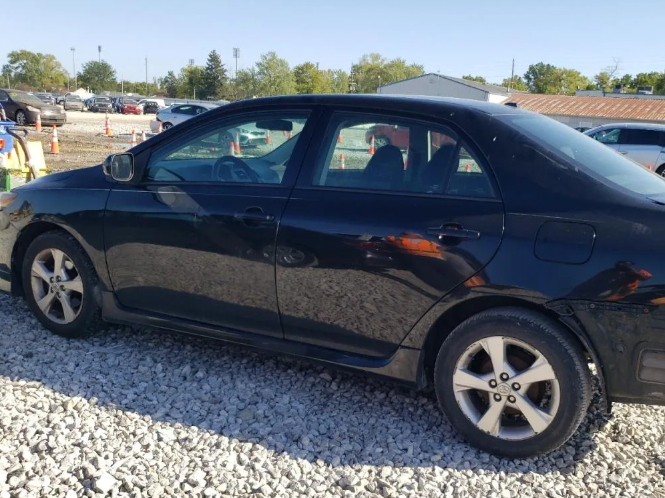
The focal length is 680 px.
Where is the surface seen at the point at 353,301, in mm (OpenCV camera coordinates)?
(112, 277, 3578)

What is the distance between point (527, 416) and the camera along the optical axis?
3188mm

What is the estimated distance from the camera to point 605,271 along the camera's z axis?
2977 mm

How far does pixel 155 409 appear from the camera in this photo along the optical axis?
373 centimetres

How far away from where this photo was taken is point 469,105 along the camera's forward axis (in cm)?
368

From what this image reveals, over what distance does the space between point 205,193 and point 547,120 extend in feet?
6.86

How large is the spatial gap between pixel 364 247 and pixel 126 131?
2884 cm

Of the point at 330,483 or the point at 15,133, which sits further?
the point at 15,133

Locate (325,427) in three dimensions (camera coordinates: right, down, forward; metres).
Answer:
(-0.04, 0.96, 3.58)

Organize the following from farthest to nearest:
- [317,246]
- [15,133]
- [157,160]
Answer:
[15,133]
[157,160]
[317,246]

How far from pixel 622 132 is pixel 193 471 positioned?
729 inches

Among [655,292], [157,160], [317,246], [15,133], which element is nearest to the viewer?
[655,292]

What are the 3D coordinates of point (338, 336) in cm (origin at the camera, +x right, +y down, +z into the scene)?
(4, 48, 368)

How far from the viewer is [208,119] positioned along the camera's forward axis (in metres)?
4.19

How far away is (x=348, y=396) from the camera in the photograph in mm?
3983

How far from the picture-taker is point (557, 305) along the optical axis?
3.08 meters

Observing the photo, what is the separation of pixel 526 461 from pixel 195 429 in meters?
1.70

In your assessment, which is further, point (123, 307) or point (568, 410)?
point (123, 307)

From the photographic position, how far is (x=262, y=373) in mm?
4221

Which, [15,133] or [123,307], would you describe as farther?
[15,133]

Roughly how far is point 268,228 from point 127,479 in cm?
147

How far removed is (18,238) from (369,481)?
10.0 ft

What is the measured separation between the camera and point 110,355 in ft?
14.5
